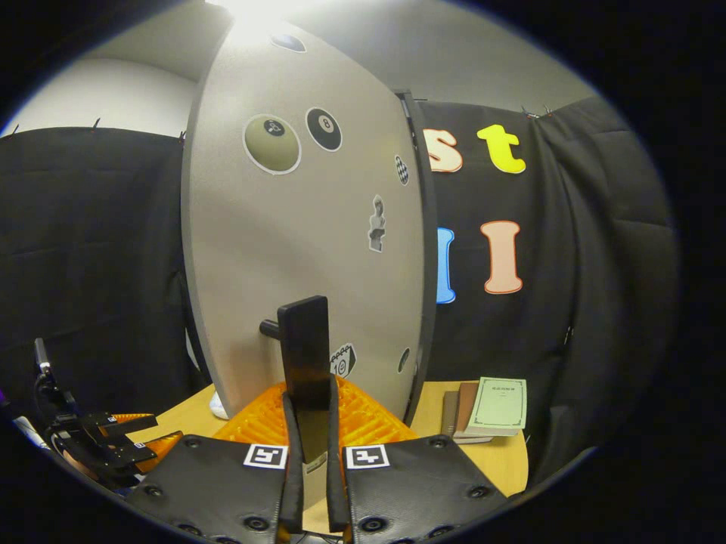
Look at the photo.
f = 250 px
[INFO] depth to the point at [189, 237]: 81 mm
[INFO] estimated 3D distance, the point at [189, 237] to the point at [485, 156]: 911 mm
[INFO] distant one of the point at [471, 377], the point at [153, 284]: the point at [471, 377]
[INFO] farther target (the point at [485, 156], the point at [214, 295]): the point at [485, 156]
